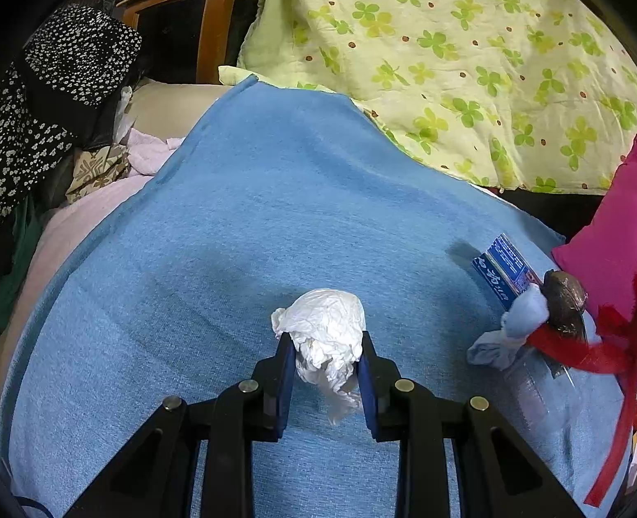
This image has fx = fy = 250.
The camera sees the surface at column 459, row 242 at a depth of 0.280 m.
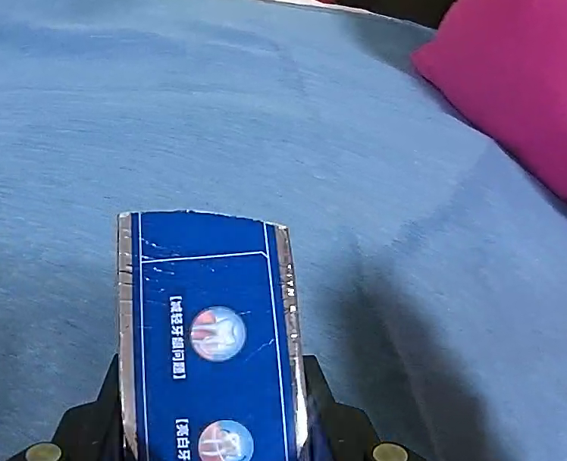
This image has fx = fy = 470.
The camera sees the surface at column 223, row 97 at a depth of 0.408 m.
